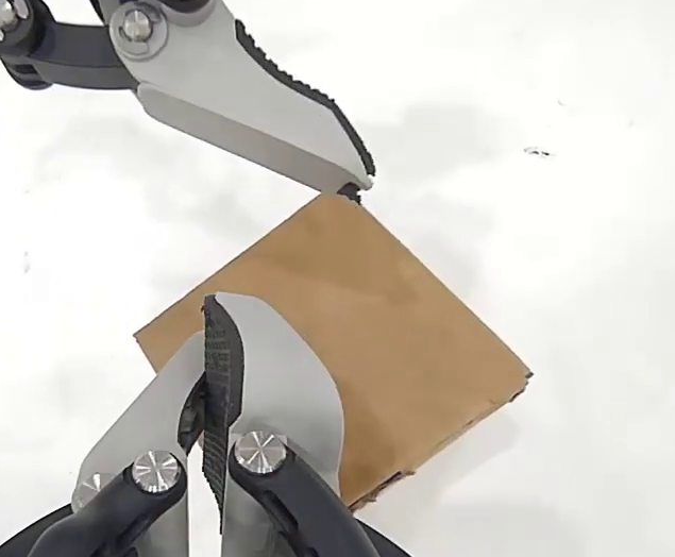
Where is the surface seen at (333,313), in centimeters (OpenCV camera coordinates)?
(-0.2, 1.0, 14.6)

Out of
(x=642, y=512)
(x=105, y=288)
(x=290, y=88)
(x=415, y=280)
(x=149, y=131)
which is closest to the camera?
(x=290, y=88)

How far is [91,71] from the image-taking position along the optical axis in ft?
0.29

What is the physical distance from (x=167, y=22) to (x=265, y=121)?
0.02m

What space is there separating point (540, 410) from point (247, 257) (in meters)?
0.13

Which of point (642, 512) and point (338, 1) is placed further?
point (338, 1)

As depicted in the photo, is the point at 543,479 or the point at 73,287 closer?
the point at 543,479

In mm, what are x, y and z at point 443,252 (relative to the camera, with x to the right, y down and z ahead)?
(44, -10, 237)

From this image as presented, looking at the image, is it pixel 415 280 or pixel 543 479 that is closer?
pixel 415 280

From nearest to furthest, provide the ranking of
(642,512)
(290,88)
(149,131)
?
(290,88) → (642,512) → (149,131)

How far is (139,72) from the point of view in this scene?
87 millimetres

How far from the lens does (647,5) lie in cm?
27.2

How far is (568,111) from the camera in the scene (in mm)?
256

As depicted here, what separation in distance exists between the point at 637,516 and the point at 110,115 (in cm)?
31.7

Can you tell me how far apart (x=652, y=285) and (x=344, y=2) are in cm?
21.0

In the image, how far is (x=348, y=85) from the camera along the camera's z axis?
27.5 cm

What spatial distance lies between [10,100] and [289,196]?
206 millimetres

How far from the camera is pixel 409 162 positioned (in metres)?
0.26

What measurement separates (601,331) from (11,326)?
27.9 centimetres

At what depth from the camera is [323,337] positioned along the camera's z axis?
14.3 cm

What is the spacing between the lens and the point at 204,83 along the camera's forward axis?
89mm

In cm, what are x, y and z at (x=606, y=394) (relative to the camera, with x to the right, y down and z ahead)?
(10.1, 4.5, 21.0)

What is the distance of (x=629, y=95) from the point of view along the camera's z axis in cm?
25.6
